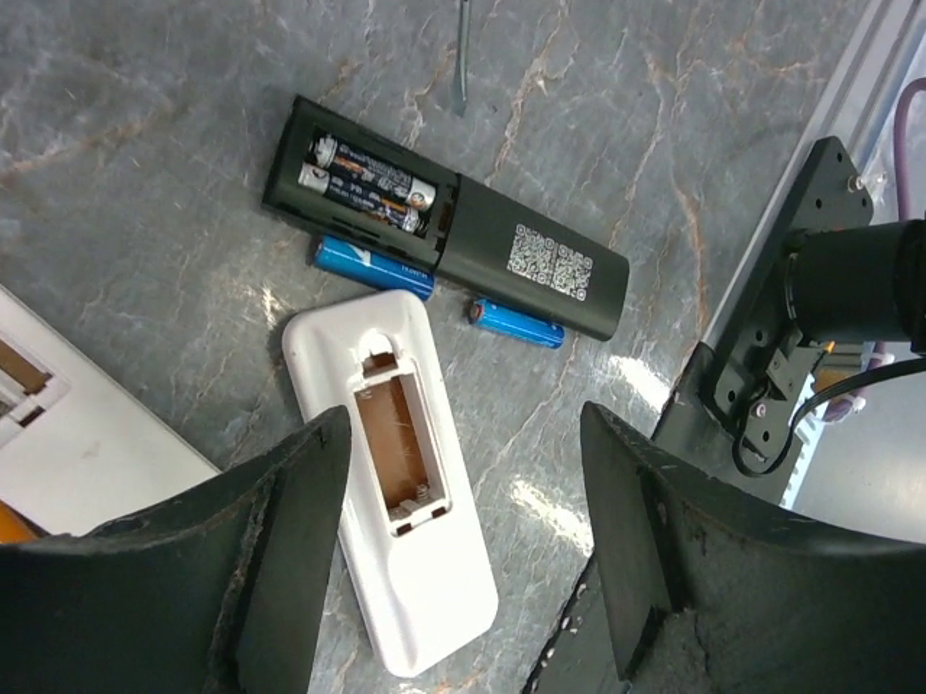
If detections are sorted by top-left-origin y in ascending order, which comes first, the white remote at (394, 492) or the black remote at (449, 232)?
the black remote
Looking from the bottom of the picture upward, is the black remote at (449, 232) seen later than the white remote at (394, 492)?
yes
